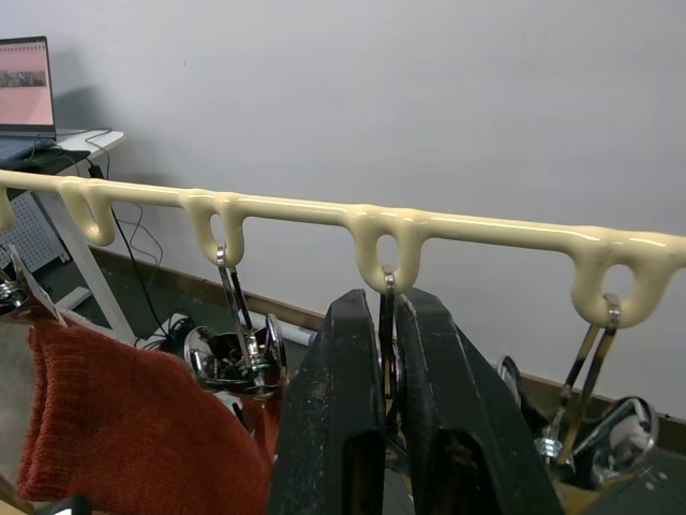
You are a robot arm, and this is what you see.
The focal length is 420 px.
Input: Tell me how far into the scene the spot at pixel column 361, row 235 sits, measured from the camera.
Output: around 3.9 inches
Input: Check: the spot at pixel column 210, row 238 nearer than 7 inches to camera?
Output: yes
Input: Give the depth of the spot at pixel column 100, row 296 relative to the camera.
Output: around 42.0 inches
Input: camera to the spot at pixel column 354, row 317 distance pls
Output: around 3.2 inches
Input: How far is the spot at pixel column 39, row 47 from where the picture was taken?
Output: around 38.0 inches
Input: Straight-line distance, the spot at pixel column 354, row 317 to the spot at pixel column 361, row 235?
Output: around 1.0 inches
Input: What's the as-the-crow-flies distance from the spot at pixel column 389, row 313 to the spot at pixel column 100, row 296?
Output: around 45.7 inches
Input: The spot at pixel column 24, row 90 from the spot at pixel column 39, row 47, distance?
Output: around 4.4 inches
